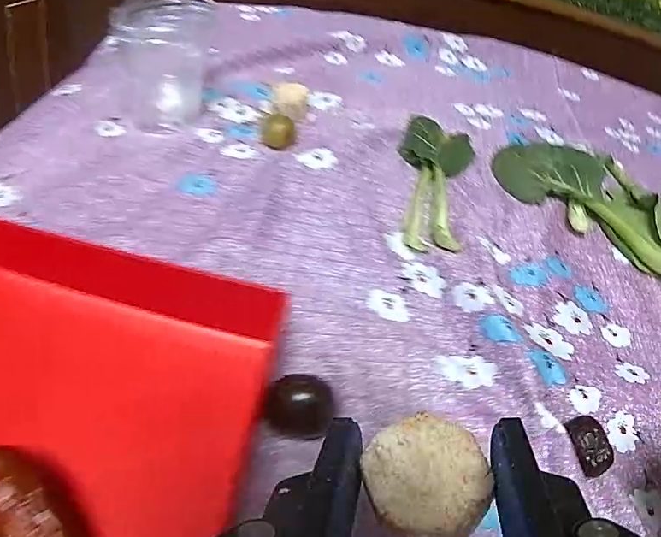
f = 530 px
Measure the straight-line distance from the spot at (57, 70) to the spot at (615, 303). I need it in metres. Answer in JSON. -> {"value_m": 1.469}
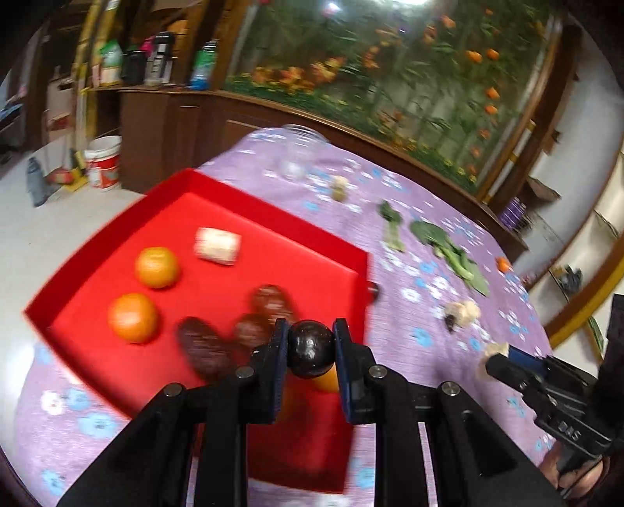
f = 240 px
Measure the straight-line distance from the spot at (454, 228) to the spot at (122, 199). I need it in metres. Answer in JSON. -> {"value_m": 1.805}
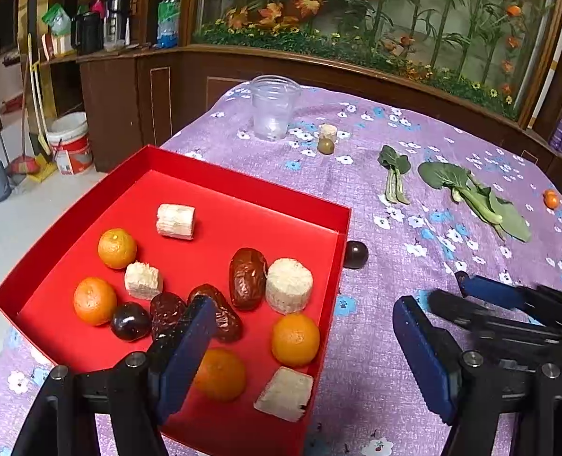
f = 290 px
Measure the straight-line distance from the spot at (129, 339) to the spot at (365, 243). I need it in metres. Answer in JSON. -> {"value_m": 0.231}
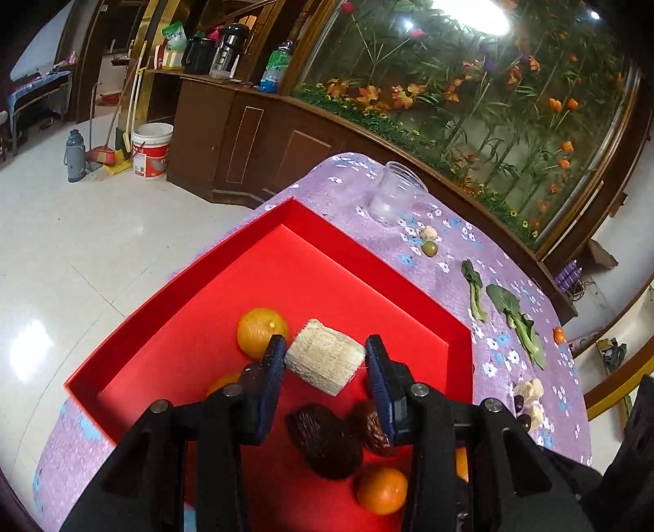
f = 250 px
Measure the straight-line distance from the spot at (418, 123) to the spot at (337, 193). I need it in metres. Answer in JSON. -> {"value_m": 1.057}
